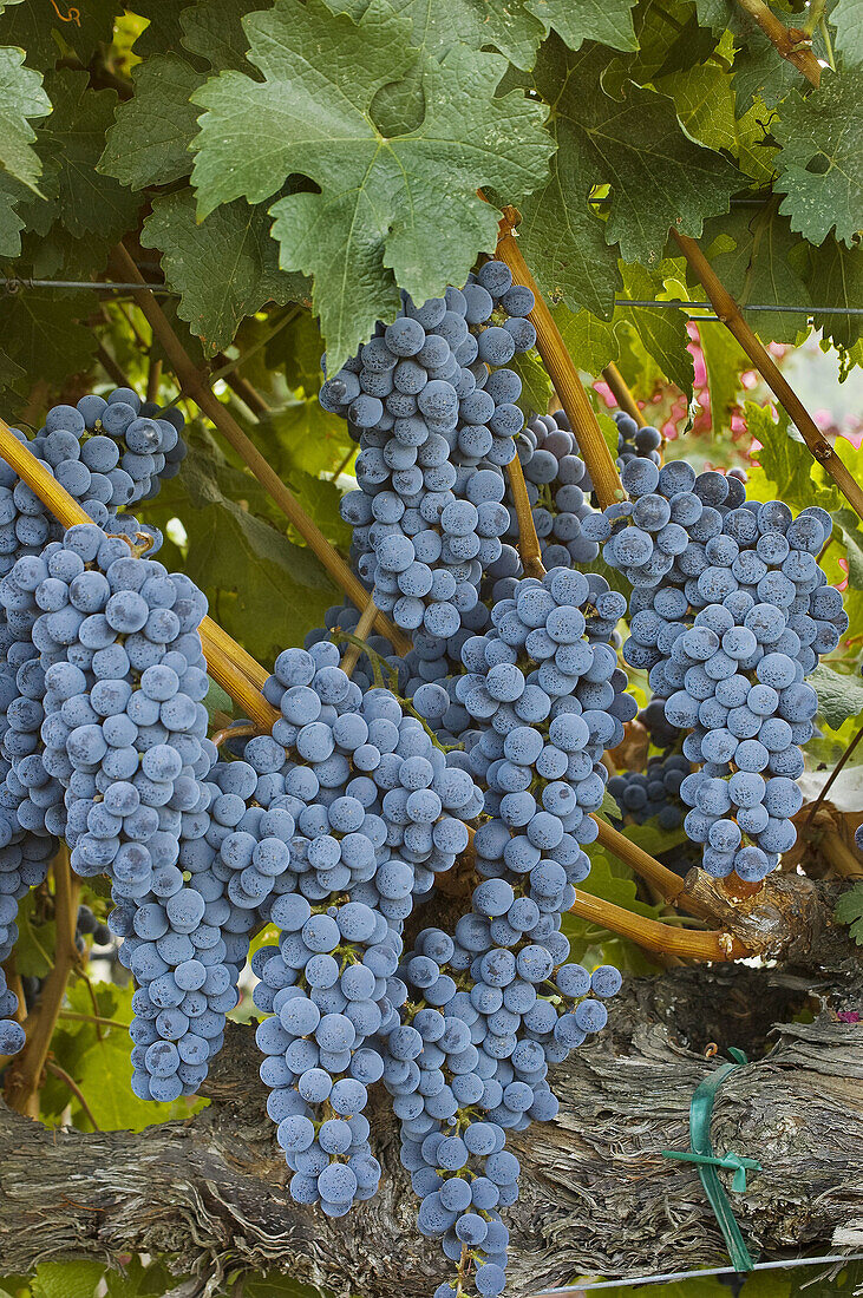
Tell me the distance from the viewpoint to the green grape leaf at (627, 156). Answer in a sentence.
The camera is 72.7 cm from the green grape leaf at (627, 156).
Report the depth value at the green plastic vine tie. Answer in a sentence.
It's roughly 70.7 cm from the lens.
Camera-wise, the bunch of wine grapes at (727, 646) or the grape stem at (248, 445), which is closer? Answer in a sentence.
The nearer one is the bunch of wine grapes.
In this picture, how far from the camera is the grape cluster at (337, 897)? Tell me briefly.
Close to 64.3 cm.
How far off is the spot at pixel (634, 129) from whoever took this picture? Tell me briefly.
Estimated at 72.1 cm.
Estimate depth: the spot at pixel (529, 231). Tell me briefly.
Approximately 73.1 cm.
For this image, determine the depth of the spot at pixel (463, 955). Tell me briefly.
Depth: 68.7 cm.
